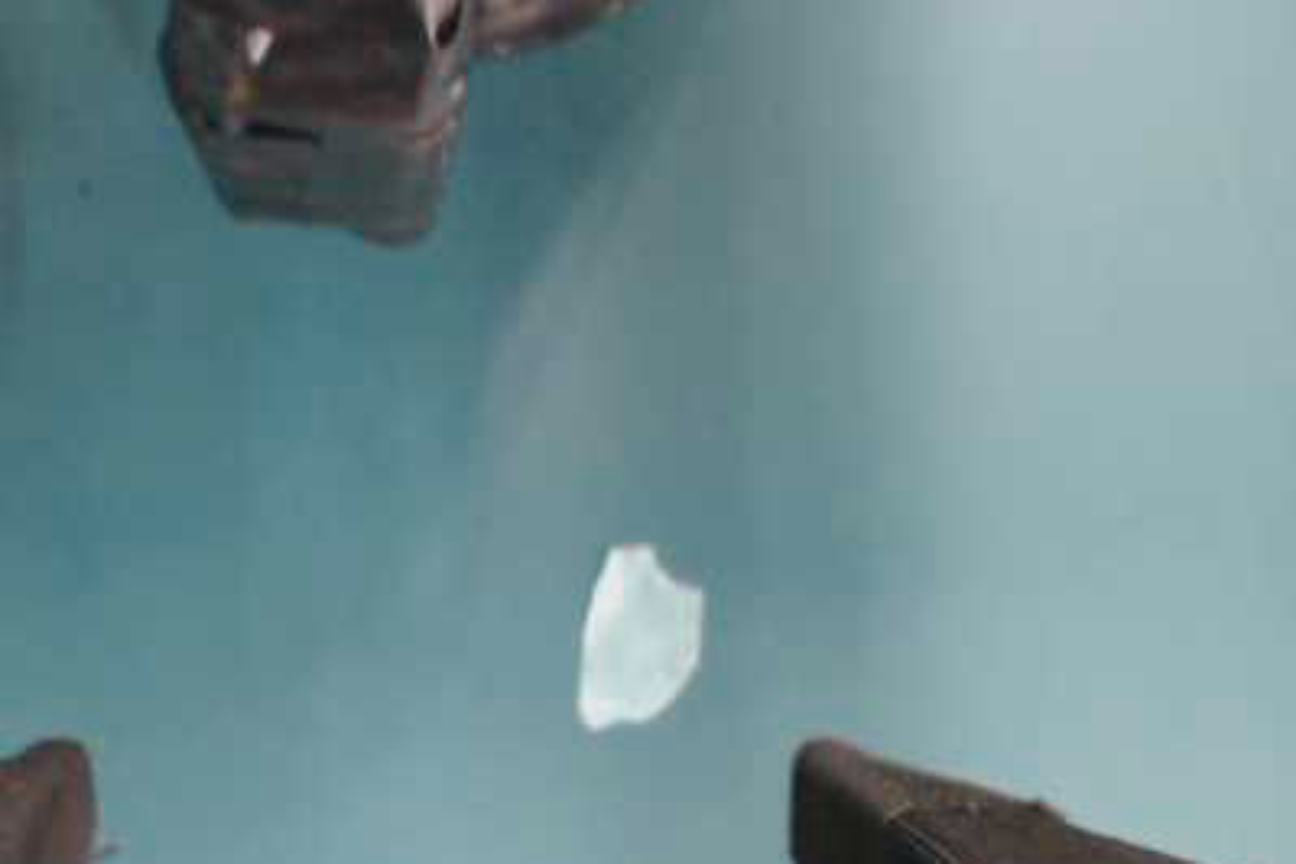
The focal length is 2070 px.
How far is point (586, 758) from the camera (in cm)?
20.9
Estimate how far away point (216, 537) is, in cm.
20.9
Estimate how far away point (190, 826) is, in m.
0.21
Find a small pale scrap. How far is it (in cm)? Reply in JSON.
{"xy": [641, 638], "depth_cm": 21.0}
